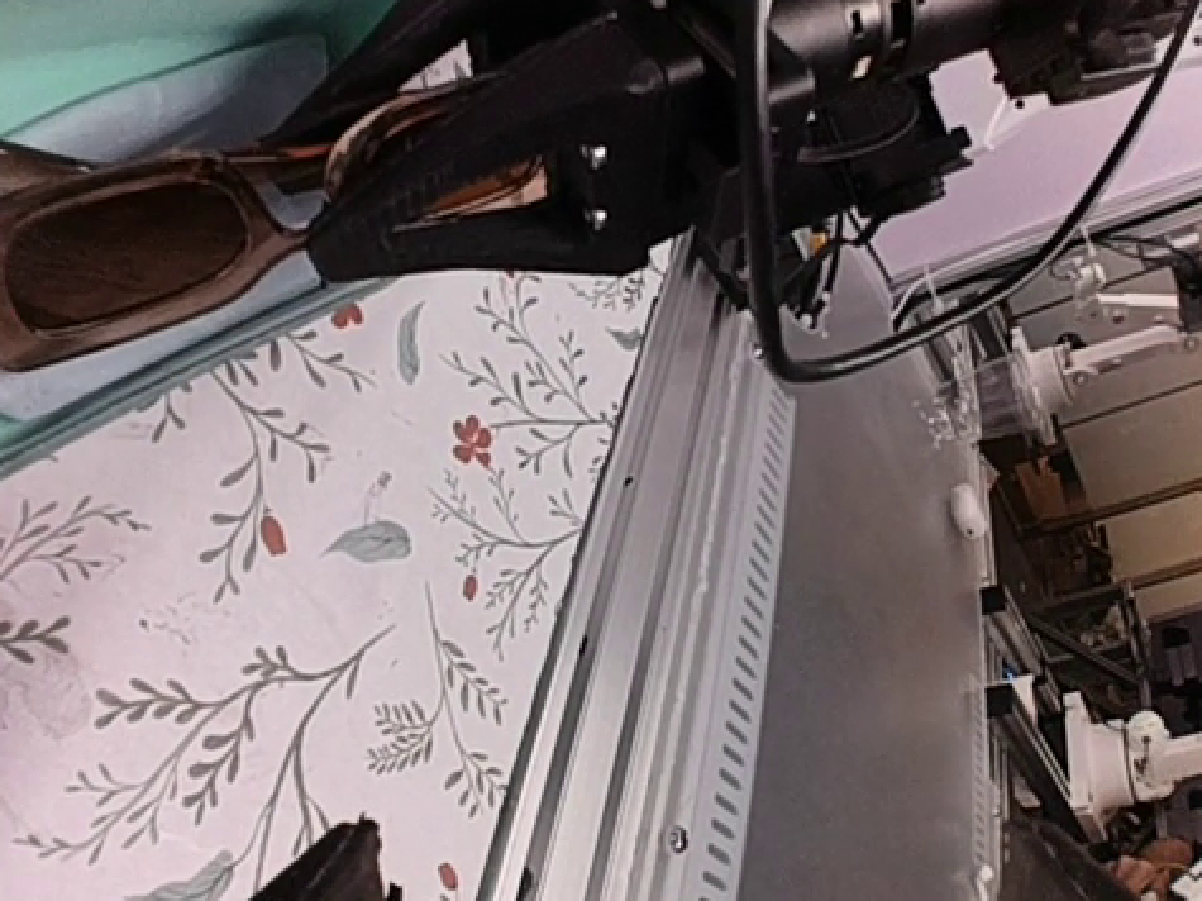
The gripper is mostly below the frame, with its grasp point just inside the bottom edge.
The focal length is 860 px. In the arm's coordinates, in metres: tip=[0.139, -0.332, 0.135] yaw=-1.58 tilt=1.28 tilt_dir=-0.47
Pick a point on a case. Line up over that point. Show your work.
Case: pixel (44, 8)
Where the gripper would land: (199, 854)
Gap right in the picture ≈ -0.111 m
Gap up in the picture ≈ 0.115 m
Picture right, in the arm's axes = (cos(yaw), sin(yaw)) = (cos(-1.58), sin(-1.58)) = (-0.009, -1.000)
Picture up, in the arm's axes = (-sin(yaw), cos(yaw)) = (1.000, -0.009)
Move = gap right × picture right + gap up × picture up = -0.111 × (-0.009, -1.000) + 0.115 × (1.000, -0.009) = (0.116, 0.110) m
Target = tip + move = (0.139, -0.332) + (0.116, 0.110) = (0.255, -0.222) m
Distance to move = √(0.116² + 0.110²) = 0.160 m
Lined up before the move (within 0.02 m)? 0.160 ≥ 0.02, so no
